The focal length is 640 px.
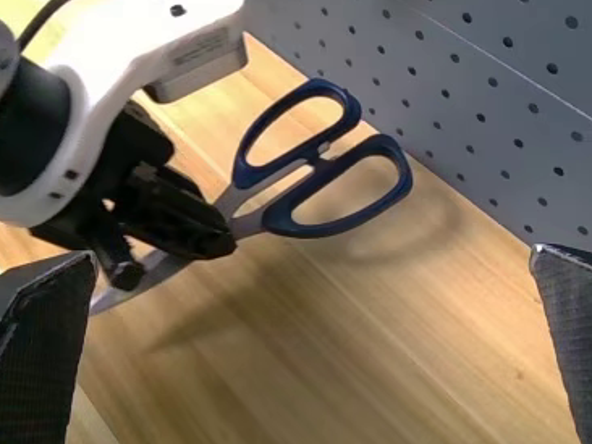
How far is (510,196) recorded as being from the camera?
374mm

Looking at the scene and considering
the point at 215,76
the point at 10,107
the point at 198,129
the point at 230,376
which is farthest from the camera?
the point at 198,129

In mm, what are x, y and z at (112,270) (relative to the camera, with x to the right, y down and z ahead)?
(-80, 21, 274)

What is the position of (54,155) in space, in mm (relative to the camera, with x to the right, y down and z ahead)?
(-89, -25, 231)

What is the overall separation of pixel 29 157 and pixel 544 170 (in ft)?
0.845

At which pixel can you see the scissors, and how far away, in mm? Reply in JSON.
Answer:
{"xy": [322, 160], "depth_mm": 352}

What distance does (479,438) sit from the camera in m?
0.317

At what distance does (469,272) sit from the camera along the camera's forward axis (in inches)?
14.60

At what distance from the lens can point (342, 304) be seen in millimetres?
361

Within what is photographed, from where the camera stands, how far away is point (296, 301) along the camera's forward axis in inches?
14.25

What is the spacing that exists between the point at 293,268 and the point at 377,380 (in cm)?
8.1

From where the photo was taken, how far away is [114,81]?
23.1 centimetres

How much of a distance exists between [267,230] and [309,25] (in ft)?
0.548

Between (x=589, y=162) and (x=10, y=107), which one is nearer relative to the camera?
(x=10, y=107)

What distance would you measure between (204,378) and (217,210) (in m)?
0.091

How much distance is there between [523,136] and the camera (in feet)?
1.129

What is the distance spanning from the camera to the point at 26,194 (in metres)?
0.236

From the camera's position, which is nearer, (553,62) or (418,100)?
(553,62)
